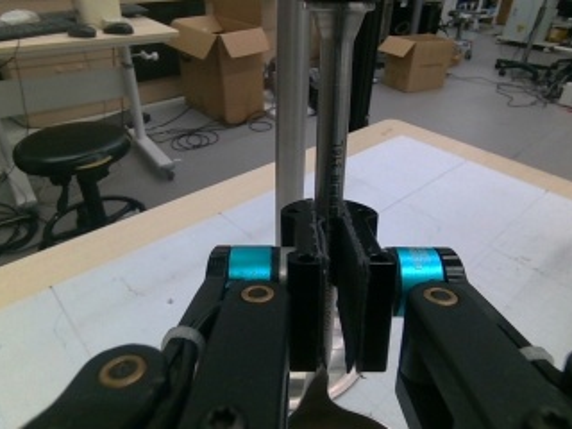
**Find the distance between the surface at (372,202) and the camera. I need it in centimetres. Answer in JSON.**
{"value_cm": 52.1}

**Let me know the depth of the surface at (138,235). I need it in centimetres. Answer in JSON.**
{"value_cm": 45.5}

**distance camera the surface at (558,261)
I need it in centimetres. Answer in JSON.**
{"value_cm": 43.3}

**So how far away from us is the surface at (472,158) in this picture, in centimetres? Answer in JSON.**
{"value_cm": 67.8}

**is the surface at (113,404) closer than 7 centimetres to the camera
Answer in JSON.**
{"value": true}

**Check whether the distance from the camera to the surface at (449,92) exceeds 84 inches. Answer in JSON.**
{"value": true}

